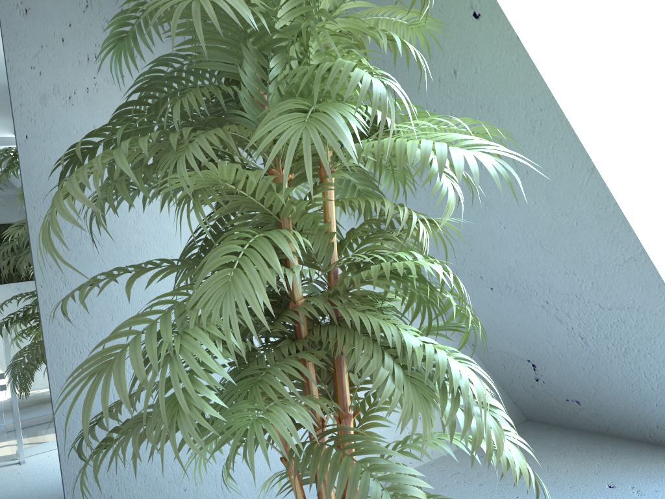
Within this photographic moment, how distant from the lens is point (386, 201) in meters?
1.22

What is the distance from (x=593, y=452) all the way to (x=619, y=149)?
4.73ft

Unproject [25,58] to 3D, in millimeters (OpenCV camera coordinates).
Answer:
(-1014, -630, 1903)

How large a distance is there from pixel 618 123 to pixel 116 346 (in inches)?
63.2

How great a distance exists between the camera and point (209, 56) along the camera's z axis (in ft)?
3.83

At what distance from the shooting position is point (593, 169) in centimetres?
170

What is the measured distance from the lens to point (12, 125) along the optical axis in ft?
6.16

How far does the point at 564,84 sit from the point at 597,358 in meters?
1.22

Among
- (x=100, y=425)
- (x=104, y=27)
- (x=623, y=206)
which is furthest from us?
(x=104, y=27)

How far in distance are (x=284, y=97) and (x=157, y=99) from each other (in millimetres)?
419

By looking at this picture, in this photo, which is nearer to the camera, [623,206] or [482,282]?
[623,206]

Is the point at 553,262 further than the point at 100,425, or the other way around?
the point at 553,262

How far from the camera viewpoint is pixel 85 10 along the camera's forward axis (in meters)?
2.02

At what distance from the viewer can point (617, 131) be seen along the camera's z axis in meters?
1.77

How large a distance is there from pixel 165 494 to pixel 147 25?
1551mm

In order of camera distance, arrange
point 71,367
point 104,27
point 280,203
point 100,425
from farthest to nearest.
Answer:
point 104,27
point 71,367
point 100,425
point 280,203

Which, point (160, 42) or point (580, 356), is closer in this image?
point (160, 42)

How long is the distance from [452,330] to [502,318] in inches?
53.7

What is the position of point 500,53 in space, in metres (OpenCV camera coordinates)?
(0.47, -0.55, 1.61)

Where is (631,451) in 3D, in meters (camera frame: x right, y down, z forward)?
(1.28, 0.87, 2.47)

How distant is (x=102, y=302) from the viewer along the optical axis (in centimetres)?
197

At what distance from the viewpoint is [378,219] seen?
128cm

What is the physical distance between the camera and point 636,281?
6.26 ft
